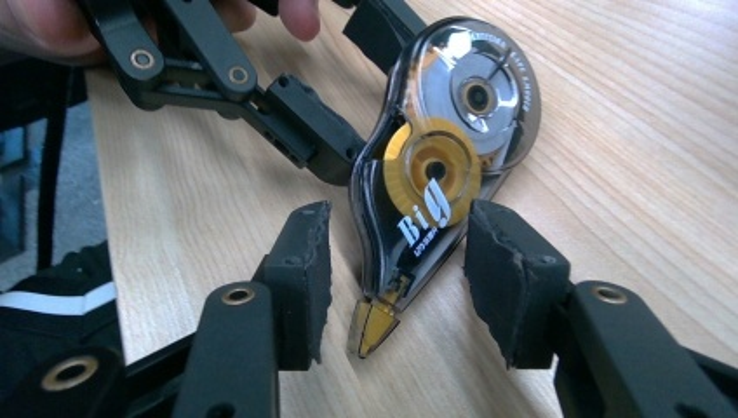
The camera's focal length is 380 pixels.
please estimate depth for point column 596, row 37
Measure in mm. Number only.
156
Say which is more distant from the camera: point column 406, row 32 or the roller at column 444, row 164.
point column 406, row 32
Tell me how far into the scene point column 476, row 131 sits, measured from the camera. Measure in mm. Number only.
107
Which is nearer to us in this shot, point column 112, row 131 or point column 467, row 199?
point column 467, row 199
From the camera's point of view, is point column 470, row 209 more than 120 mm away?
no
Say the depth of point column 528, row 389. Measure in mm. Number only.
91
